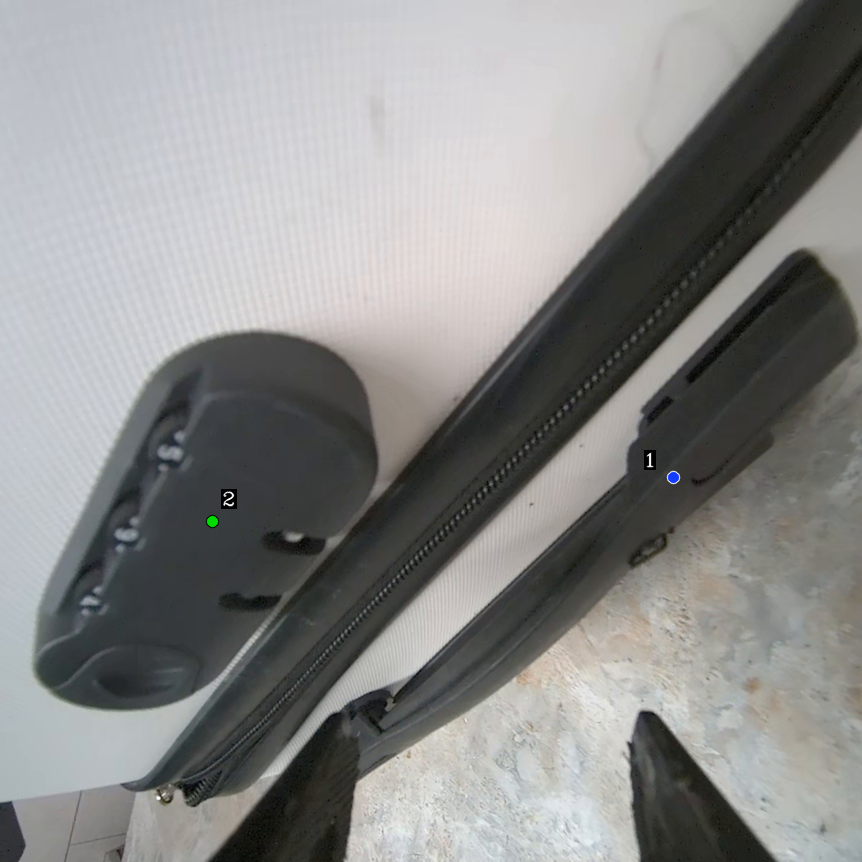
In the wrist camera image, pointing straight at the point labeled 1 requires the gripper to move up.
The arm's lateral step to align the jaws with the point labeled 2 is 3.8 cm to the left.
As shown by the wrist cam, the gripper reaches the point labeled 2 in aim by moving up.
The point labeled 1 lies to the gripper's right.
